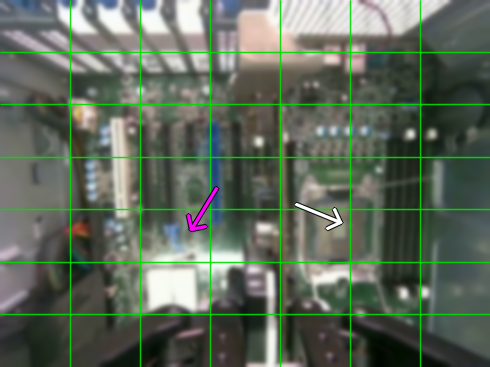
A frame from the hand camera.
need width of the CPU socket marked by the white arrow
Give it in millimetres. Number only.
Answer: 78
